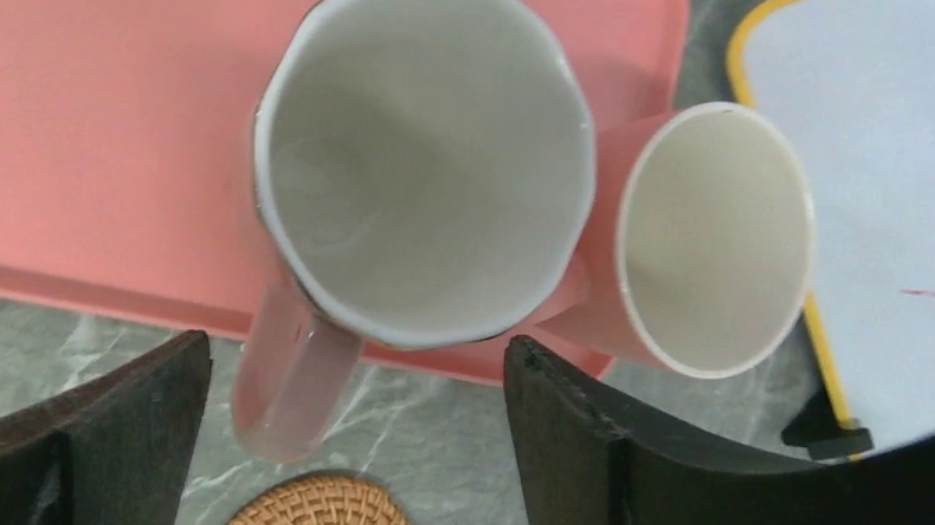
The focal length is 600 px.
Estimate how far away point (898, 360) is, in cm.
30.7
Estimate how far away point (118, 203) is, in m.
0.211
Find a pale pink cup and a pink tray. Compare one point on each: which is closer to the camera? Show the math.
Pale pink cup: pixel (699, 235), depth ≈ 22.2 cm
Pink tray: pixel (52, 65), depth ≈ 20.1 cm
Depths: 20.1 < 22.2
Answer: pink tray
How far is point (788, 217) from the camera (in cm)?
20.0
